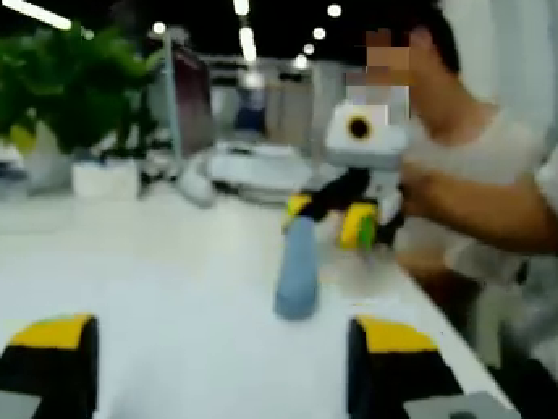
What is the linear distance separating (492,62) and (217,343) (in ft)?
8.758

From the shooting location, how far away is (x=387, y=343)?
0.325 ft

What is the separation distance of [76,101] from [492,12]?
267.3 centimetres

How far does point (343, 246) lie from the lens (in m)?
0.260

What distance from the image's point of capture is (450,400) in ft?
0.224

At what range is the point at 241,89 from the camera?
6375 millimetres

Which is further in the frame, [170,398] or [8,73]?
[8,73]

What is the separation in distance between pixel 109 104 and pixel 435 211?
1.536ft

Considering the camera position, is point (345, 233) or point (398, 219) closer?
point (345, 233)

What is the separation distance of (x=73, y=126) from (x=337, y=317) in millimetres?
429

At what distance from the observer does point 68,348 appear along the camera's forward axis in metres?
0.079

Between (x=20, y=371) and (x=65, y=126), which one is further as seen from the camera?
(x=65, y=126)

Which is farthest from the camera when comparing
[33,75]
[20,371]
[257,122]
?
[257,122]

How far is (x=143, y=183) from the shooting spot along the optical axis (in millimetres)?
570

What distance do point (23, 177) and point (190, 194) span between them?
31.6 cm

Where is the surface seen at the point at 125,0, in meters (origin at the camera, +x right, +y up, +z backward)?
(-0.872, 1.198, -1.585)

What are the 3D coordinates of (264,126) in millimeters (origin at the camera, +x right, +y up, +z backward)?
(-274, 1601, -6597)

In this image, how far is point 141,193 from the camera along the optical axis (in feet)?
1.681

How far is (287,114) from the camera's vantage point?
6.502 metres

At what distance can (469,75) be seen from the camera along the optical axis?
2359 mm

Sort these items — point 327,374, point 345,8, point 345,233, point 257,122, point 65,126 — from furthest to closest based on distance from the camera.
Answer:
1. point 257,122
2. point 345,8
3. point 65,126
4. point 345,233
5. point 327,374

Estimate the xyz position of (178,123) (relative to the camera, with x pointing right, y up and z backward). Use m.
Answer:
(-0.174, 0.148, -0.570)

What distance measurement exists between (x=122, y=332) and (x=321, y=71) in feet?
21.398
